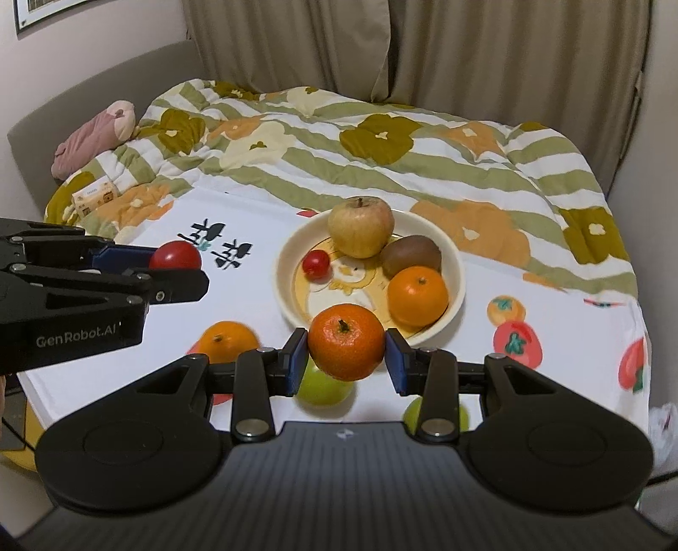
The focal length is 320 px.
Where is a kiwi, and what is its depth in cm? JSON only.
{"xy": [410, 255], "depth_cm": 32.0}
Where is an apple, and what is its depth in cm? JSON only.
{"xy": [360, 227], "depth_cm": 32.2}
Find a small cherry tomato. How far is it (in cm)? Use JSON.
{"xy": [316, 264], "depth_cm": 32.9}
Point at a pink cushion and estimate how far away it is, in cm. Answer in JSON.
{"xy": [91, 140], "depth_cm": 82.1}
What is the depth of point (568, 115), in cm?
93.8
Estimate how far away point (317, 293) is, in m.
0.33
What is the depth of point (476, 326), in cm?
29.9
